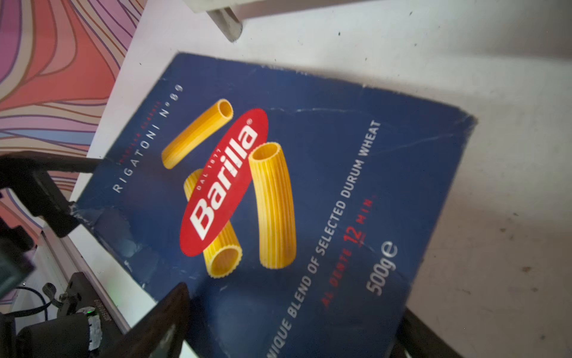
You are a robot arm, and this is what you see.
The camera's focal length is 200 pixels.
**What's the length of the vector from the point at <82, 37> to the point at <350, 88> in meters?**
0.566 m

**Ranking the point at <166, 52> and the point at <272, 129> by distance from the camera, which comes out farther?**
the point at <166, 52>

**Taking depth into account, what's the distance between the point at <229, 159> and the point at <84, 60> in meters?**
0.520 m

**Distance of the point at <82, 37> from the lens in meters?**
0.403 m

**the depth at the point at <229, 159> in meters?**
0.117 m

